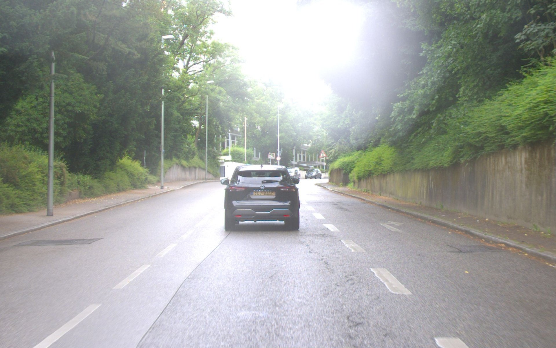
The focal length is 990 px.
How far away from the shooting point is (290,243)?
20568mm

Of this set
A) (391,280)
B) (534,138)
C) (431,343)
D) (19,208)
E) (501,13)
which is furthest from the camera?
(19,208)

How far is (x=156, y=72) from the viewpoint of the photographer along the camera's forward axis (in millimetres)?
51316

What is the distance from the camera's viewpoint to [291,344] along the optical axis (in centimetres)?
879

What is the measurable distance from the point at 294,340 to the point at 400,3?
2371cm

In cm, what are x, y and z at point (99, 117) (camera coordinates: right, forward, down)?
(-776, 4359, -229)

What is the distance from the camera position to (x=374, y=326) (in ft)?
31.9

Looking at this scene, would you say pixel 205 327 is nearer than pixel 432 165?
Yes

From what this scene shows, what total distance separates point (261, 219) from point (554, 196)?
6600 mm

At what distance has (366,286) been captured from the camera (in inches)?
513

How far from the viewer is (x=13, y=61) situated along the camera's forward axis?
29566 millimetres

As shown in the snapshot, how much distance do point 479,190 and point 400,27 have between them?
9.69 m

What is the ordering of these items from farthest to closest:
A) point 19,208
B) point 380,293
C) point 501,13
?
point 19,208
point 501,13
point 380,293

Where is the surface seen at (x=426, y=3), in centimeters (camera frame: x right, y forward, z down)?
(492, 3250, -544)

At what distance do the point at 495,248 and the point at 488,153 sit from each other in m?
9.28

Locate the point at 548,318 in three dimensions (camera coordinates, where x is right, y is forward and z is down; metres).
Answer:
(2.88, 10.52, 1.56)

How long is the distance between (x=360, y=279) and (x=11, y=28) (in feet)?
57.8

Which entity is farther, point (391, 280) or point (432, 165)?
point (432, 165)

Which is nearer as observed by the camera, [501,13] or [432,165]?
[501,13]

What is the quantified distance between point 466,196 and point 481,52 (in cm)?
482

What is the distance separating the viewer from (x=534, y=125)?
2196 centimetres

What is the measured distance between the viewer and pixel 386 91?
41126 mm

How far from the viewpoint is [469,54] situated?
3313cm
